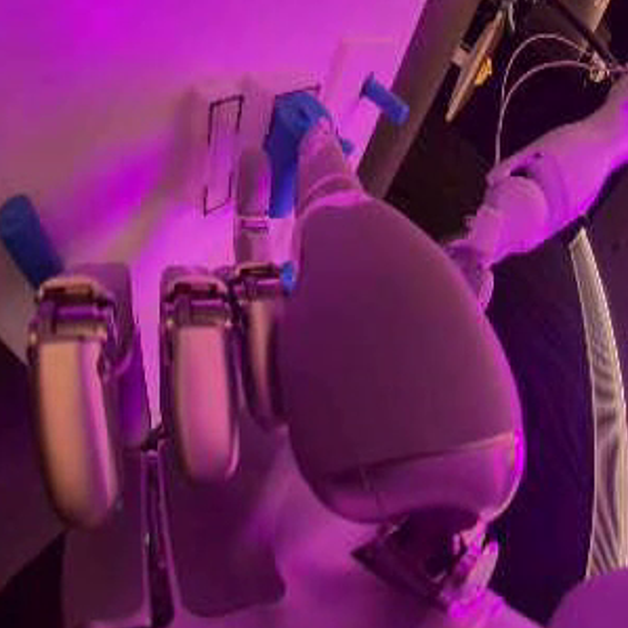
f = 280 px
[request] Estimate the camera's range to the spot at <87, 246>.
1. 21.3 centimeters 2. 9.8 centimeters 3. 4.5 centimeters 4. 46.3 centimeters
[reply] 2. 9.8 centimeters
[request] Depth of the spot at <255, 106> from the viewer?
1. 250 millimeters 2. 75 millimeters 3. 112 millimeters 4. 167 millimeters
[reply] 3. 112 millimeters
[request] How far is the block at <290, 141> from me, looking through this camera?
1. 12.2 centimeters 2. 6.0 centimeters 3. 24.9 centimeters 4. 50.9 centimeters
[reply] 1. 12.2 centimeters
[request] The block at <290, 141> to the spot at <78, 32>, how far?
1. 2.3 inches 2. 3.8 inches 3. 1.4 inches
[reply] 2. 3.8 inches
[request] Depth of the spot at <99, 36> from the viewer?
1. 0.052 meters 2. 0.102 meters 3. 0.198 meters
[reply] 1. 0.052 meters
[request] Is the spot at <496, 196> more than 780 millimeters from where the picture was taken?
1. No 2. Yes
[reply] 1. No
